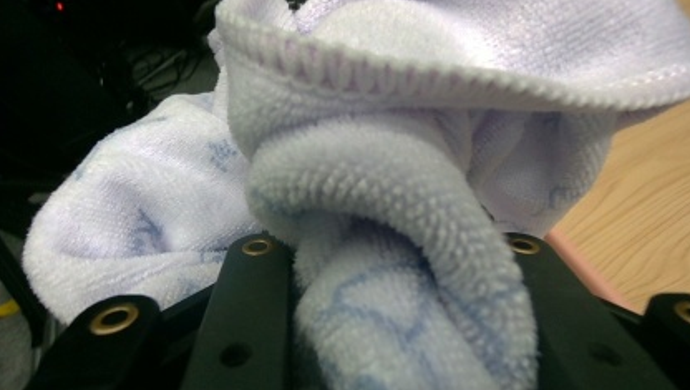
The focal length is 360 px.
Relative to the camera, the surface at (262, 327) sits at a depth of 5.9 centimeters.
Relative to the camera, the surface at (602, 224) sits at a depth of 28.0 centimeters.
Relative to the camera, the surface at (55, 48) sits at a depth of 105.8 centimeters.
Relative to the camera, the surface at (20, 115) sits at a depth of 108.8 centimeters.
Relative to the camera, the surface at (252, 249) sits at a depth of 8.4 centimeters.
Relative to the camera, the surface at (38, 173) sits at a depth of 108.9 centimeters.
